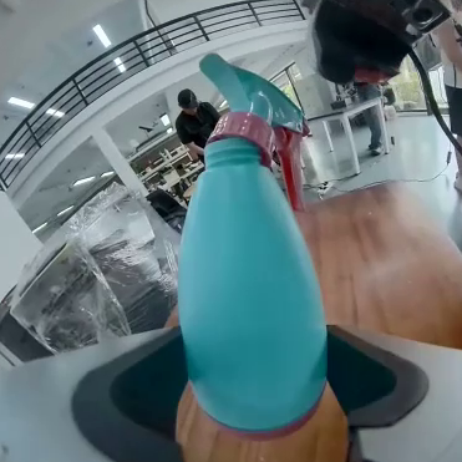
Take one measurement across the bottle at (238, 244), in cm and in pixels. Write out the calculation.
Physical span ≈ 4.7 cm
Edge pixels: (180, 253), (300, 235)
Span in pixels = √((300 - 180)² + (253 - 235)²) = 121 px
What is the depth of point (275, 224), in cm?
6.8
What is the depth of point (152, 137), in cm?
364.6
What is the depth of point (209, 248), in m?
0.067
